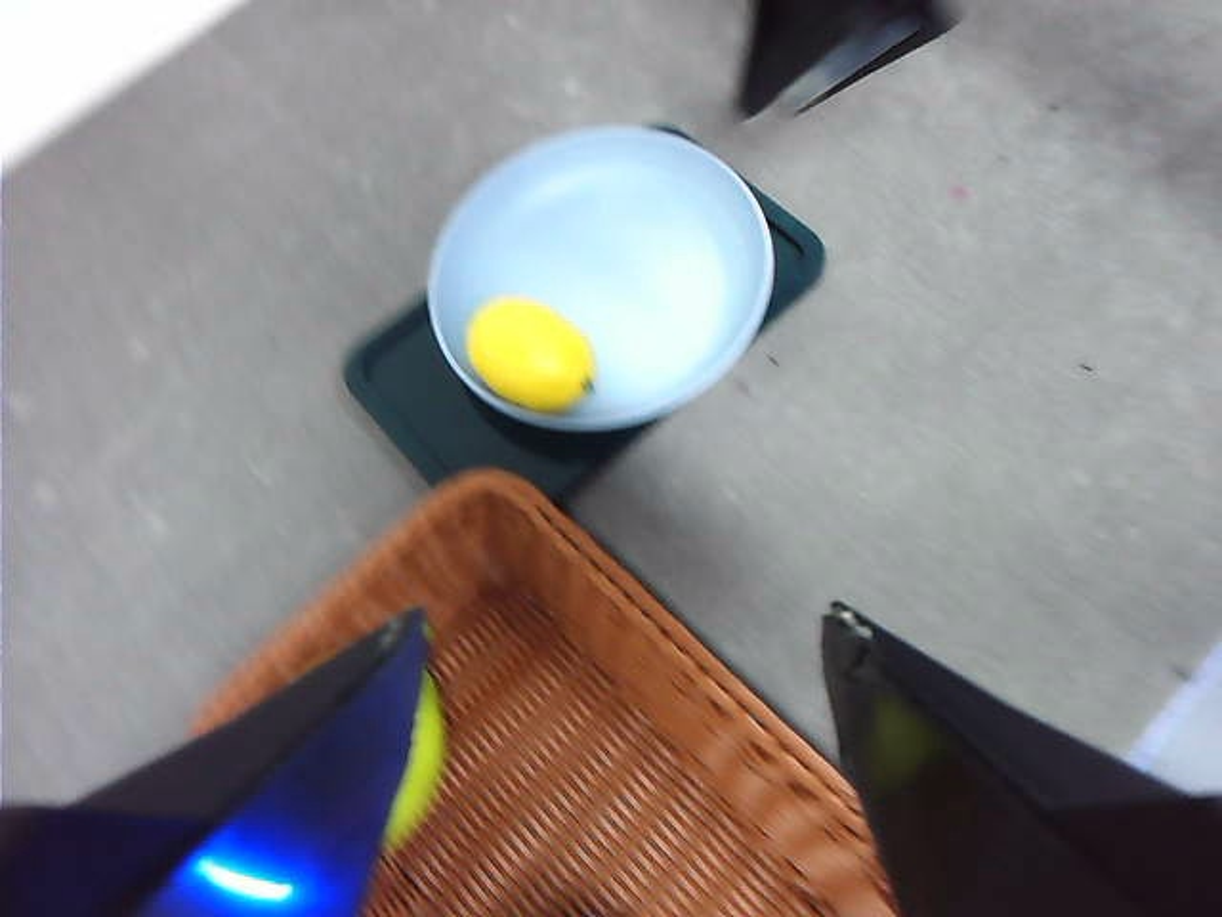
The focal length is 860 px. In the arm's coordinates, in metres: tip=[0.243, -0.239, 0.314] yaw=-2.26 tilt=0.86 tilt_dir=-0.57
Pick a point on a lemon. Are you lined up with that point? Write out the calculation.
Lemon: pixel (527, 352)
Spot straight below the gripper: (715, 830)
Offset right in the image ≈ -0.085 m
Offset up in the image ≈ 0.231 m
Image right, in the arm's axes = (cos(yaw), sin(yaw)) = (cos(-2.26), sin(-2.26)) = (-0.636, -0.772)
Image up, in the arm's axes = (-sin(yaw), cos(yaw)) = (0.772, -0.636)
Move = offset right * image right + offset up * image up = -0.085 * (-0.636, -0.772) + 0.231 * (0.772, -0.636) = (0.232, -0.081) m
Target = tip + move = (0.243, -0.239) + (0.232, -0.081) = (0.475, -0.320) m
Distance to move = sqrt(0.232^2 + (-0.081)^2) = 0.246 m
Lined up (within 0.02 m)? 0.246 >= 0.02, so no
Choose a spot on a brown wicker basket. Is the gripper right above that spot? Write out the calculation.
Brown wicker basket: pixel (621, 782)
Spot straight below the gripper: (715, 830)
Offset right in the image ≈ -0.042 m
Offset up in the image ≈ 0.021 m
Image right, in the arm's axes = (cos(yaw), sin(yaw)) = (cos(-2.26), sin(-2.26)) = (-0.636, -0.772)
Image up, in the arm's axes = (-sin(yaw), cos(yaw)) = (0.772, -0.636)
Move = offset right * image right + offset up * image up = -0.042 * (-0.636, -0.772) + 0.021 * (0.772, -0.636) = (0.043, 0.019) m
Target = tip + move = (0.243, -0.239) + (0.043, 0.019) = (0.286, -0.220) m
Distance to move = sqrt(0.043^2 + 0.019^2) = 0.047 m
Lined up (within 0.02 m)? 0.047 >= 0.02, so no
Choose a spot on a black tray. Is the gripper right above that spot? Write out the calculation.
Black tray: pixel (401, 377)
Spot straight below the gripper: (715, 830)
Offset right in the image ≈ -0.177 m
Offset up in the image ≈ 0.256 m
Image right, in the arm's axes = (cos(yaw), sin(yaw)) = (cos(-2.26), sin(-2.26)) = (-0.636, -0.772)
Image up, in the arm's axes = (-sin(yaw), cos(yaw)) = (0.772, -0.636)
Move = offset right * image right + offset up * image up = -0.177 * (-0.636, -0.772) + 0.256 * (0.772, -0.636) = (0.310, -0.026) m
Target = tip + move = (0.243, -0.239) + (0.310, -0.026) = (0.553, -0.265) m
Distance to move = sqrt(0.310^2 + (-0.026)^2) = 0.311 m
Lined up (within 0.02 m)? 0.311 >= 0.02, so no
